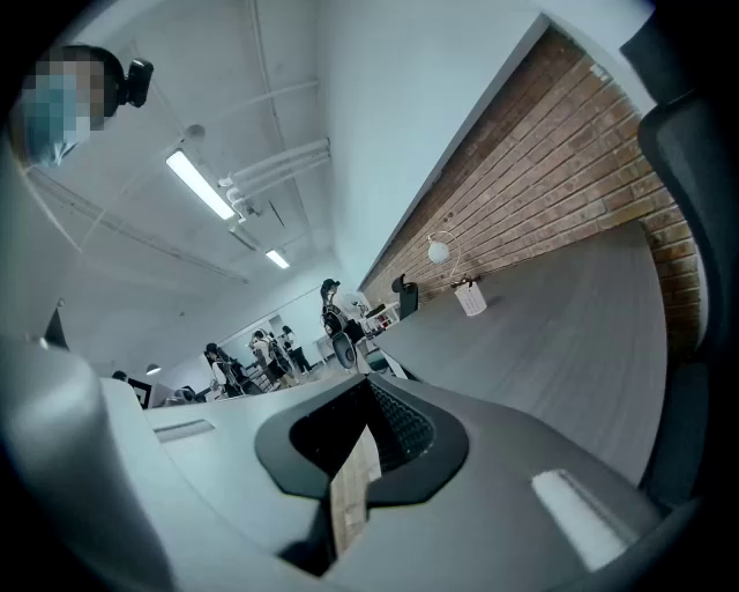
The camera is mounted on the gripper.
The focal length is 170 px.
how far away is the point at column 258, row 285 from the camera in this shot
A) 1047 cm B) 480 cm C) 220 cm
B
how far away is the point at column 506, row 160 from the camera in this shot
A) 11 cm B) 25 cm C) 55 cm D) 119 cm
C
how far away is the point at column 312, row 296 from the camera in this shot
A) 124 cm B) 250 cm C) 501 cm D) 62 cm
C
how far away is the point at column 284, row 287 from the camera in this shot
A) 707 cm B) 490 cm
B
